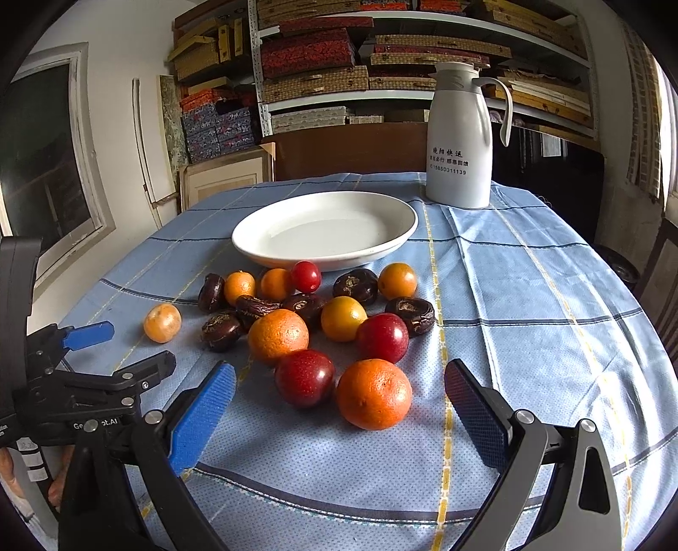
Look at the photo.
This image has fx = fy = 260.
point <156, 237> z distance from camera: 48.7 cm
point <436, 502> depth (from camera): 10.1 cm
lens-to-point <138, 216> distance: 109.7 cm
point <329, 205> depth (from camera): 44.9 cm
point <156, 237> ↔ point <138, 216> distance: 97.6 cm
point <430, 190> z-depth: 48.9 cm
